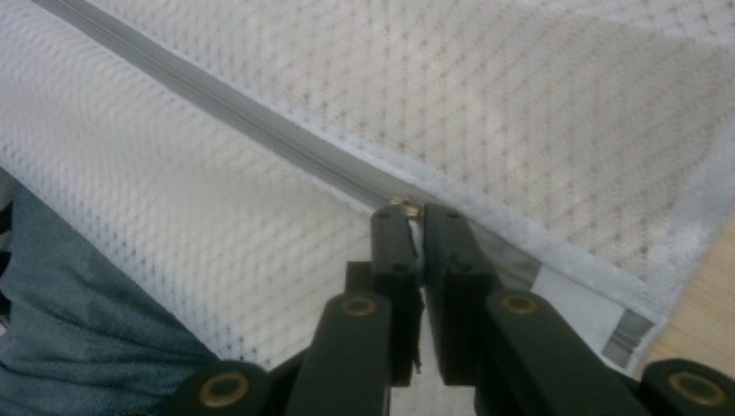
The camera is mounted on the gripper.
Query: Compare the depth of point (132, 373) and point (438, 117). Which is farther? Tell me briefly.
Result: That's point (132, 373).
Query: Compare the depth of point (644, 111) and point (503, 12). Which is farther? Tell me briefly.
Result: That's point (503, 12).
Query: Compare the depth of point (182, 266) and point (713, 275). Which is farther? Tell me briefly.
Result: That's point (182, 266).
Query: If I'm looking through this camera, how far away is point (256, 308)? Use cm. Tell me briefly.
Result: That's 16.9 cm.
Query: What distance is there between point (644, 111) and point (132, 373)? Use cm. Tell me briefly.
Result: About 29.0 cm.
